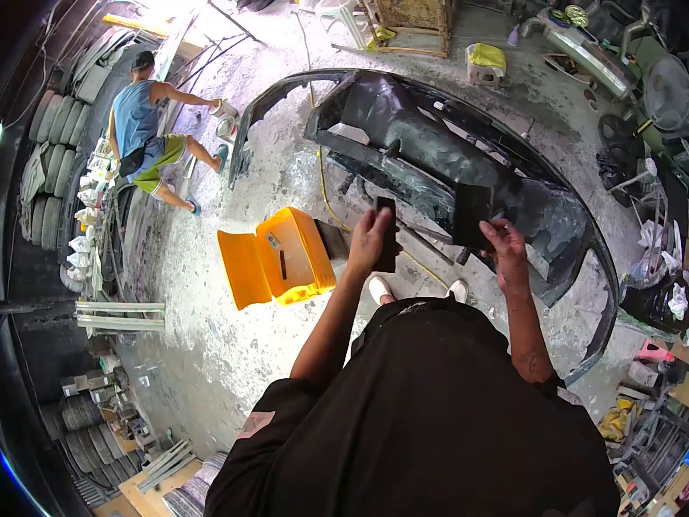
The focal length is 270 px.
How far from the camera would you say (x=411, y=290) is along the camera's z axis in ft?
4.72

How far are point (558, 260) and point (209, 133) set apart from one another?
2886 mm

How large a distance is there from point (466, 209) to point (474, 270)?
1.02m

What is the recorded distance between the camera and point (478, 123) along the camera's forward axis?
23.23 inches

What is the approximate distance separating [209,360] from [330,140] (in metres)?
2.26

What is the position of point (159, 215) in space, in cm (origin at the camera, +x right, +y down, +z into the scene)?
(-211.2, -50.6, 244.9)

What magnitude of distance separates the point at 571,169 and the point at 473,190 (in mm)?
1427

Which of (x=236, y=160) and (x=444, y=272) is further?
(x=444, y=272)

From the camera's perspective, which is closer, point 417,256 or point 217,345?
point 417,256

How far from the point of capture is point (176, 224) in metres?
2.30

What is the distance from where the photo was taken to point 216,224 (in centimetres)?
206.7

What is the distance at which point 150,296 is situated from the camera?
265.8 cm

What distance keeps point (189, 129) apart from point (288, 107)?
1.35 m

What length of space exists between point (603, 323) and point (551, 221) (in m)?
0.49

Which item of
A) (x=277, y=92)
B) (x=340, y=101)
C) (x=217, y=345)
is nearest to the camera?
(x=340, y=101)

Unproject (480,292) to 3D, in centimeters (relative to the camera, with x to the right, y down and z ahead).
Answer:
(73.6, 18.1, 129.3)

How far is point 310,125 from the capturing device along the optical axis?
0.73m

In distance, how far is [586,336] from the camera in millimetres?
980

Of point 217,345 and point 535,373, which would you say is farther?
point 217,345

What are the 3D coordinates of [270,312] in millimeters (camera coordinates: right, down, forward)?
(-524, 375, 1793)

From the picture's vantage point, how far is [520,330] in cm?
36.1

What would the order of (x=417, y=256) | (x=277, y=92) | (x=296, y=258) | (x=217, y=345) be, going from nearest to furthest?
(x=277, y=92) < (x=296, y=258) < (x=417, y=256) < (x=217, y=345)

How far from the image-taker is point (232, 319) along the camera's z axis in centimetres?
197.5
